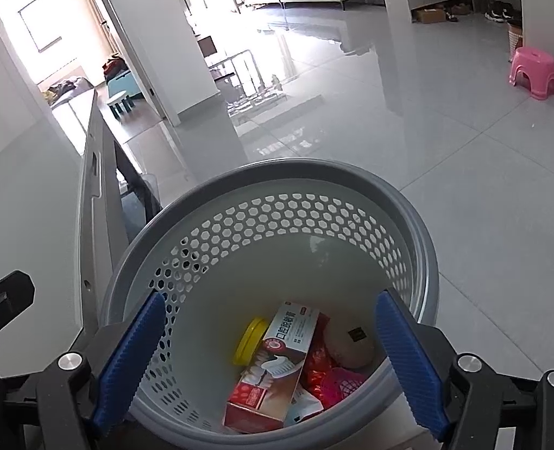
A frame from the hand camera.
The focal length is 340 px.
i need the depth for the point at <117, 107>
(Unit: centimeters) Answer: About 313.6cm.
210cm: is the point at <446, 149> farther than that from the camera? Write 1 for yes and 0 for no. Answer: 0
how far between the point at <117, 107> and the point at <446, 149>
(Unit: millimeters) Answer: About 3198mm apart.
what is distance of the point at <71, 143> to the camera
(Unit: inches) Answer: It's 22.4in away.
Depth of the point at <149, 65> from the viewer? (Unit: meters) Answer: That's 2.058m.
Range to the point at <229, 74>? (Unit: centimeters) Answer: The camera is 288.0cm from the point at <229, 74>.
